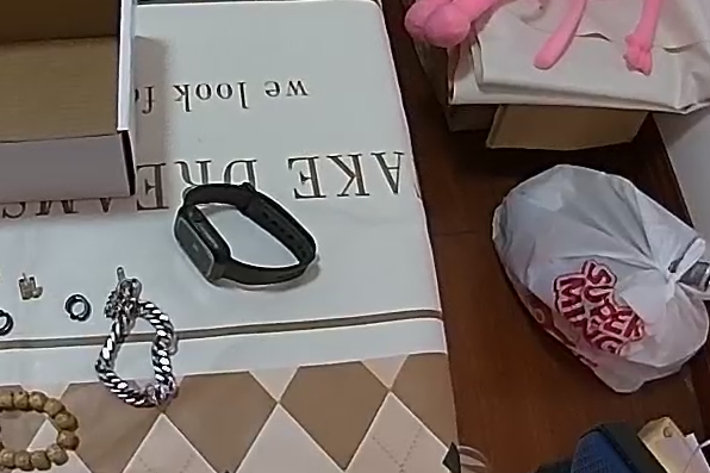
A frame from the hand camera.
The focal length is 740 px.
To look directly at the black watch, should a person facing the camera head-on turn right or left?
Answer:
Right
If you were moving the black watch instead, would you move it left or right, as the camera sees it, to put it dead centre?
Answer:
Right
